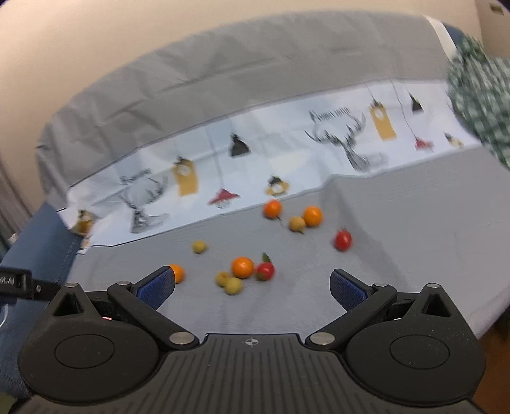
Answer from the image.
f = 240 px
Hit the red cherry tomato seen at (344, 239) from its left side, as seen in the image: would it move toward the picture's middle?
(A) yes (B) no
B
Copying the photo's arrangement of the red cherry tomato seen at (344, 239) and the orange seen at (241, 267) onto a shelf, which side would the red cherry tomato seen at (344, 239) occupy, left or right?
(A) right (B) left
A
